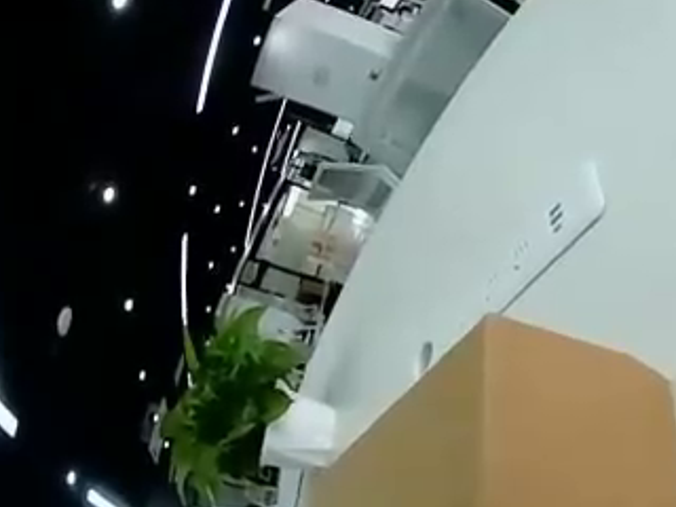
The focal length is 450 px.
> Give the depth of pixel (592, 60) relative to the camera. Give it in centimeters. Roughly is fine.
Approximately 32cm.
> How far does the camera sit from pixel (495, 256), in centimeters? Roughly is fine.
Approximately 36cm.
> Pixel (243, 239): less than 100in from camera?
Nope.
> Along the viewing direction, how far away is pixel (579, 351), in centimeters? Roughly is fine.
Approximately 13cm.
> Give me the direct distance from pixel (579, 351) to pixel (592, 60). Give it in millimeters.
Approximately 312mm.
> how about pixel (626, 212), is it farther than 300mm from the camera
Nope.
